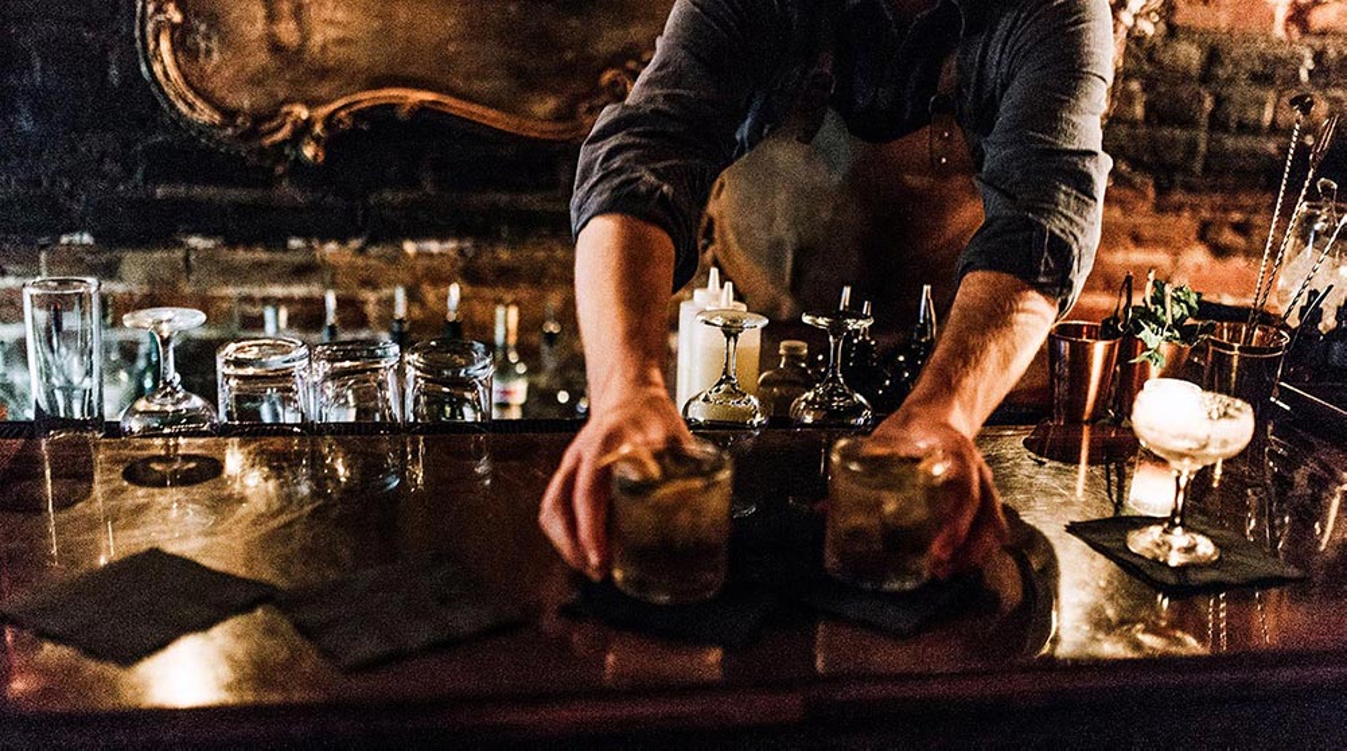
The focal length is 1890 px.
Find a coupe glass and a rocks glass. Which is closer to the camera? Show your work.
Coupe glass: at (1186, 454), depth ≈ 134.7 cm
Rocks glass: at (670, 521), depth ≈ 121.3 cm
Comparison: 121.3 < 134.7
Answer: rocks glass
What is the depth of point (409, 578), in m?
1.27
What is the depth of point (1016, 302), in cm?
154.6
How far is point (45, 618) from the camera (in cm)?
120.2
